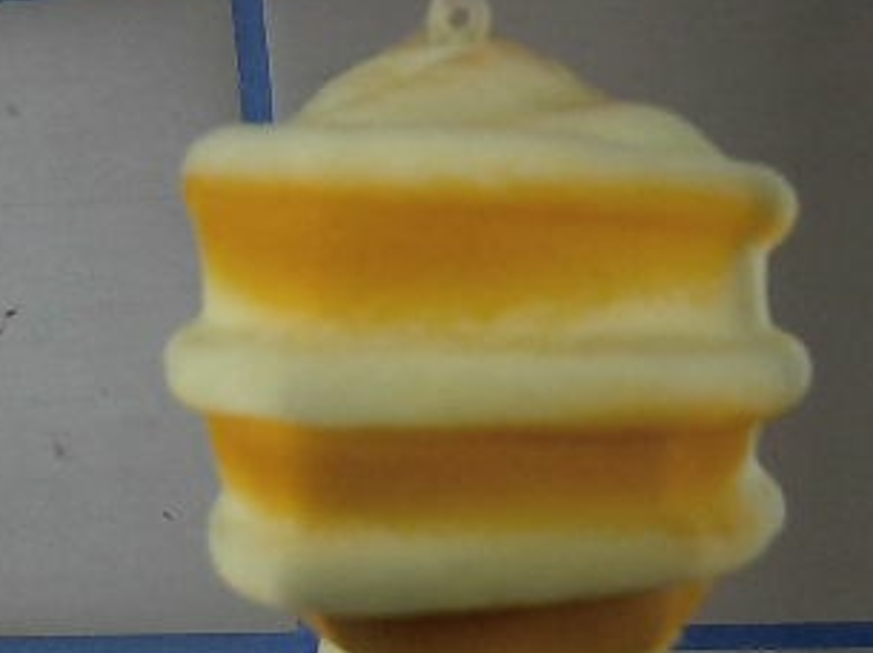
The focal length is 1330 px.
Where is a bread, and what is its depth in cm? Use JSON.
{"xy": [476, 448], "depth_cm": 12.0}
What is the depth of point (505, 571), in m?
0.121
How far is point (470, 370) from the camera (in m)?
0.119
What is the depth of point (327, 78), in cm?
42.0
